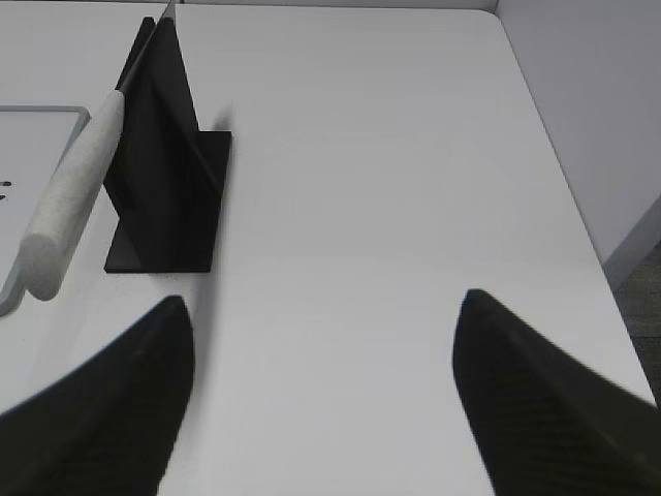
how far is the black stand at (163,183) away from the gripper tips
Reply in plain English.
Straight-line range from the fingertips to the black stand at (163,183): 26.8 cm.
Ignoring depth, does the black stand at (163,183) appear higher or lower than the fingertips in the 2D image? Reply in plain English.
In the 2D image, the black stand at (163,183) appears higher than the fingertips.
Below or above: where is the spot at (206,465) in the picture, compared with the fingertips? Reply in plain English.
The spot at (206,465) appears below the fingertips in the picture.
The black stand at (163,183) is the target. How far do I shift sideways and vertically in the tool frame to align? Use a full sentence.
The gripper should go 11.0 cm to the left and 4.5 cm down.
